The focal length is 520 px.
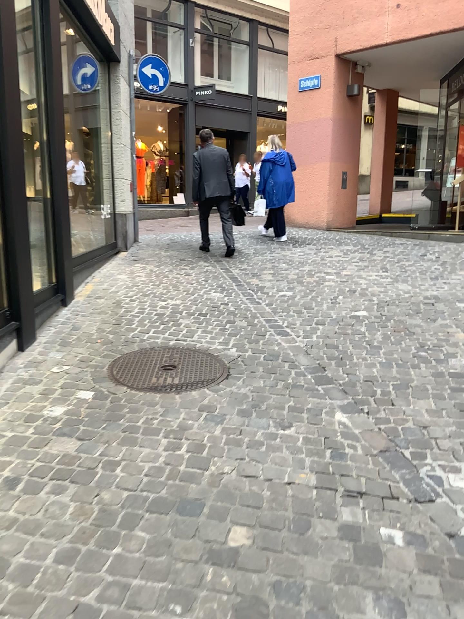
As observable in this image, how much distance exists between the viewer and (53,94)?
410 cm

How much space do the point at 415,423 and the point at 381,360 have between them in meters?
0.84

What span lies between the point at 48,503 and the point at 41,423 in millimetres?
637

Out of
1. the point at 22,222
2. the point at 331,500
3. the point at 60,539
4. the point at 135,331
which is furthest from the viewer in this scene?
the point at 135,331

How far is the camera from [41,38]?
3980 millimetres

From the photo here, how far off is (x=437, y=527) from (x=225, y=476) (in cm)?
84

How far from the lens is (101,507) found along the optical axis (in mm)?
1918

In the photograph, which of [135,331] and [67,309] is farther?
[67,309]

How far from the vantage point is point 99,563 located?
1662 mm

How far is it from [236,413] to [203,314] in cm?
172

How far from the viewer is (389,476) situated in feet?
7.30

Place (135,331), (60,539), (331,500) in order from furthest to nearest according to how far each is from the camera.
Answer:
(135,331)
(331,500)
(60,539)

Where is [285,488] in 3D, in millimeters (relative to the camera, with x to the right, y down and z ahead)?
(221, 758, 2104)

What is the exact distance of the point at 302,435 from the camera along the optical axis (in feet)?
8.28

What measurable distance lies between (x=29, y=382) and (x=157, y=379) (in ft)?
2.38

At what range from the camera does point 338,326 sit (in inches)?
163

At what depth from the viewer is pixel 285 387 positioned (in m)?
3.07

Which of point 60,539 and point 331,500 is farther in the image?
point 331,500

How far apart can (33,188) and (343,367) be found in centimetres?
273

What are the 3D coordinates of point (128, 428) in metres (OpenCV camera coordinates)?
(-0.50, 0.61, 2.51)

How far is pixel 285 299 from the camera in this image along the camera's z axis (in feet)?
15.9

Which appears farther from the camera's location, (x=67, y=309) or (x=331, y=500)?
(x=67, y=309)

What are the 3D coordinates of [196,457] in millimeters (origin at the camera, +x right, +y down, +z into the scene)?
(-157, 685, 2289)
